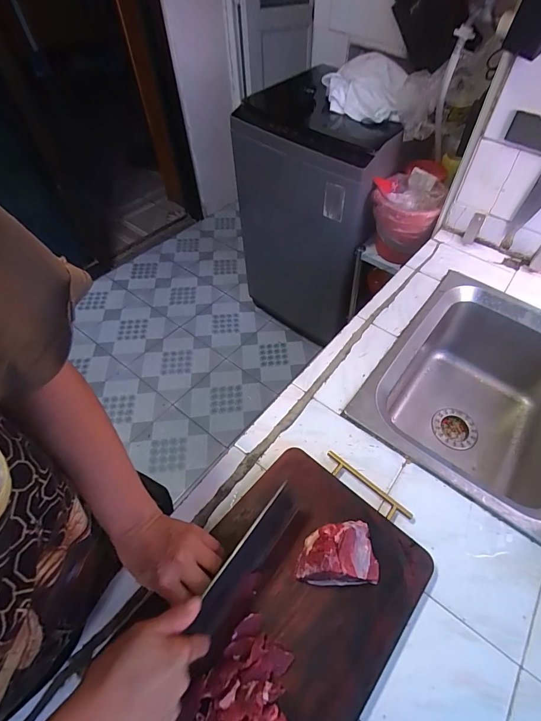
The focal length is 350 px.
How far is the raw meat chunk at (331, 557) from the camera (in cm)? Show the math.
Edge pixels: (296, 564), (379, 564)
Actual size ≈ 10.3 cm
Size in pixels = 379 - 296 = 83 px
Depth = focal length * actual size / size in pixels = 350 * 10.3 / 83 = 43.4 cm
